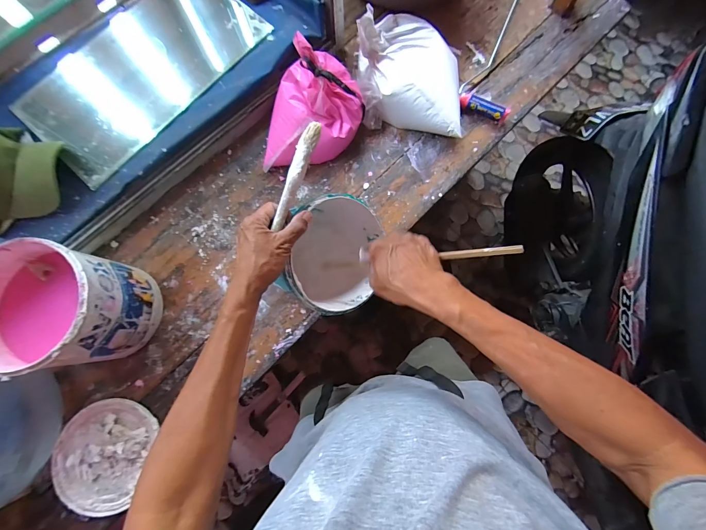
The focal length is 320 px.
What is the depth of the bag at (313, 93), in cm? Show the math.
Edges: (303, 37), (265, 171)
Physical size ≈ 26.9 cm
Size in the image = √((303 − 265)² + (171 − 37)²) = 139 px
Depth = focal length × physical size ÷ size in the image = 320 × 26.9 ÷ 139 = 61.9 cm
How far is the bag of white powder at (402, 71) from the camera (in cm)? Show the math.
Edges: (409, 14), (409, 129)
Physical size ≈ 23.4 cm
Size in the image = 129 − 14 = 115 px
Depth = focal length × physical size ÷ size in the image = 320 × 23.4 ÷ 115 = 65.1 cm
